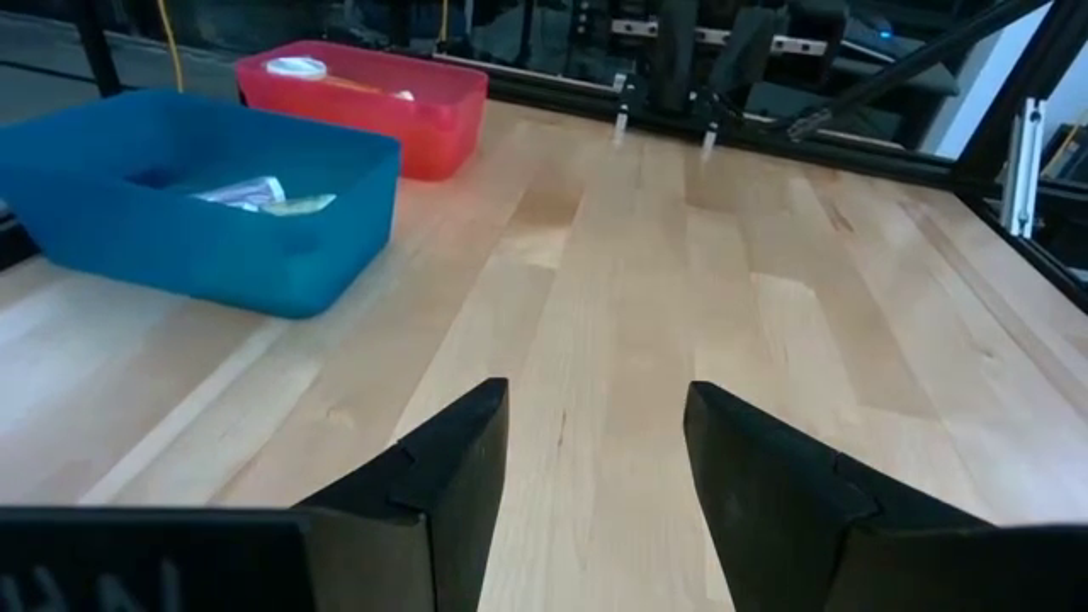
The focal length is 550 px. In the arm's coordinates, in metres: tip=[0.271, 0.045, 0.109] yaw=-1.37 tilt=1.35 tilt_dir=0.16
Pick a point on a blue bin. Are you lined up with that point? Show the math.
Blue bin: pixel (104, 162)
Going straight down, the gripper lands: below the picture
Gap right in the picture ≈ -0.277 m
Gap up in the picture ≈ 0.251 m
Picture right, in the arm's axes = (cos(yaw), sin(yaw)) = (cos(-1.37), sin(-1.37)) = (0.199, -0.980)
Picture up, in the arm's axes = (-sin(yaw), cos(yaw)) = (0.980, 0.199)
Move = gap right × picture right + gap up × picture up = -0.277 × (0.199, -0.980) + 0.251 × (0.980, 0.199) = (0.191, 0.321) m
Target = tip + move = (0.271, 0.045) + (0.191, 0.321) = (0.462, 0.366) m
Length of the move = √(0.191² + 0.321²) = 0.374 m
Lined up (within 0.02 m)? 0.374 ≥ 0.02, so no
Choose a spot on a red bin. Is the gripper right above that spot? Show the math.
Red bin: pixel (349, 92)
Going straight down, the gripper lands: below the picture
Gap right in the picture ≈ -0.164 m
Gap up in the picture ≈ 0.374 m
Picture right, in the arm's axes = (cos(yaw), sin(yaw)) = (cos(-1.37), sin(-1.37)) = (0.199, -0.980)
Picture up, in the arm's axes = (-sin(yaw), cos(yaw)) = (0.980, 0.199)
Move = gap right × picture right + gap up × picture up = -0.164 × (0.199, -0.980) + 0.374 × (0.980, 0.199) = (0.334, 0.235) m
Target = tip + move = (0.271, 0.045) + (0.334, 0.235) = (0.605, 0.280) m
Length of the move = √(0.334² + 0.235²) = 0.408 m
Lined up (within 0.02 m)? 0.408 ≥ 0.02, so no
